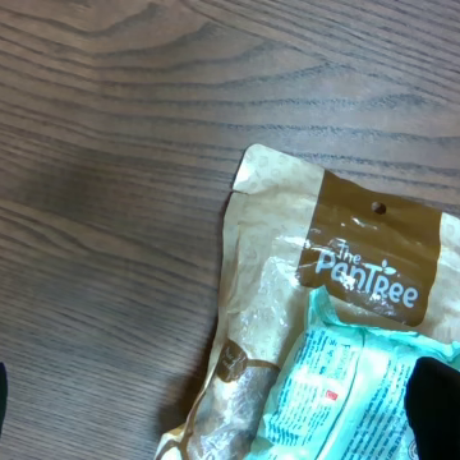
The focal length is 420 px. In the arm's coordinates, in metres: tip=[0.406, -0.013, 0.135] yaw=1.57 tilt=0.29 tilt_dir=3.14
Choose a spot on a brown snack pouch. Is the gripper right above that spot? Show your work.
Brown snack pouch: at (405, 263)
Spot straight below the gripper: (196, 248)
Offset right in the image ≈ 0.107 m
Offset up in the image ≈ -0.001 m
Image right, in the arm's axes = (cos(yaw), sin(yaw)) = (cos(1.57), sin(1.57)) = (0.001, 1.000)
Image up, in the arm's axes = (-sin(yaw), cos(yaw)) = (-1.000, 0.001)
Move = offset right × image right + offset up × image up = 0.107 × (0.001, 1.000) + (-0.001) × (-1.000, 0.001) = (0.001, 0.107) m
Target = tip + move = (0.406, -0.013) + (0.001, 0.107) = (0.407, 0.094) m
Distance to move = √(0.001² + 0.107²) = 0.107 m
Lined up (within 0.02 m)? 0.107 ≥ 0.02, so no
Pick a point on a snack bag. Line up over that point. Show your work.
Snack bag: at (334, 419)
Spot straight below the gripper: (196, 248)
Offset right in the image ≈ 0.067 m
Offset up in the image ≈ -0.072 m
Image right, in the arm's axes = (cos(yaw), sin(yaw)) = (cos(1.57), sin(1.57)) = (0.001, 1.000)
Image up, in the arm's axes = (-sin(yaw), cos(yaw)) = (-1.000, 0.001)
Move = offset right × image right + offset up × image up = 0.067 × (0.001, 1.000) + (-0.072) × (-1.000, 0.001) = (0.072, 0.067) m
Target = tip + move = (0.406, -0.013) + (0.072, 0.067) = (0.478, 0.054) m
Distance to move = √(0.072² + 0.067²) = 0.098 m
Lined up before moving (within 0.02 m)? 0.098 ≥ 0.02, so no
